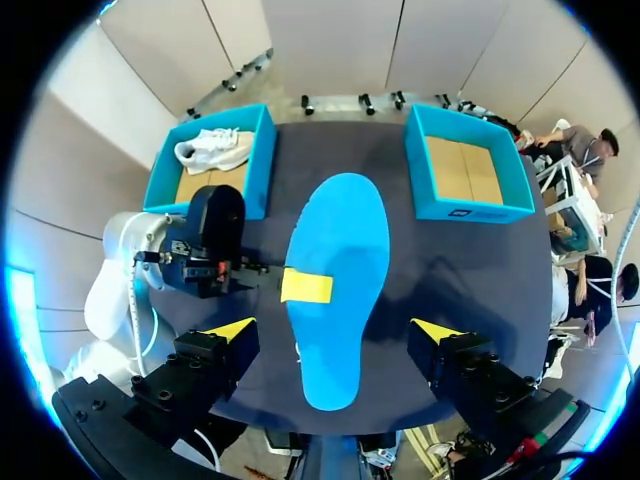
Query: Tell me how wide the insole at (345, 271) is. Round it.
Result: roughly 8cm
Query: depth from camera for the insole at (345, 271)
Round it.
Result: roughly 17cm
